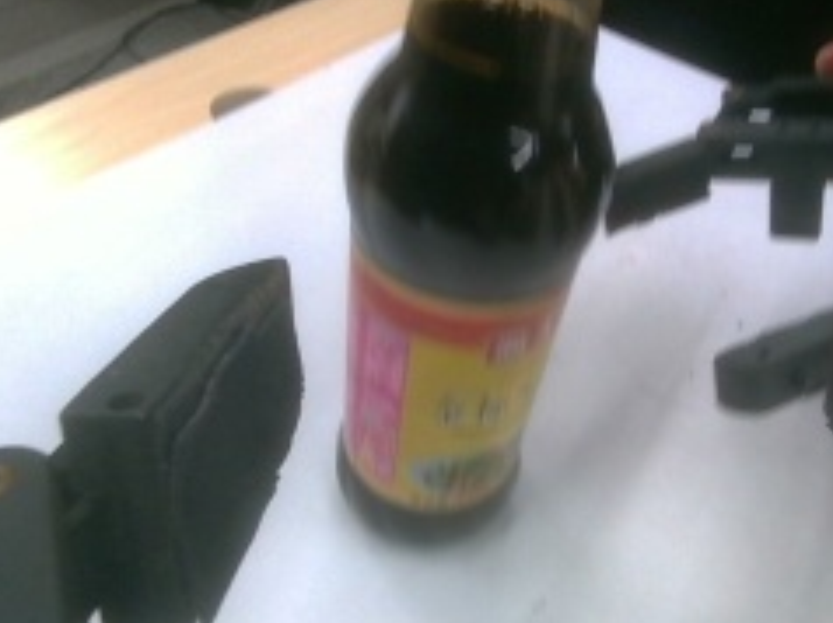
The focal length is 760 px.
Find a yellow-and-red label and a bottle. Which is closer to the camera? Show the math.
Yellow-and-red label: pixel (446, 358), depth ≈ 19.3 cm
Bottle: pixel (477, 138), depth ≈ 15.7 cm
Compare the depths: 15.7 < 19.3
Closer: bottle
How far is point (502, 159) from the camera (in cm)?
15.8
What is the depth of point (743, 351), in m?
0.20
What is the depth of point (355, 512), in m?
0.28
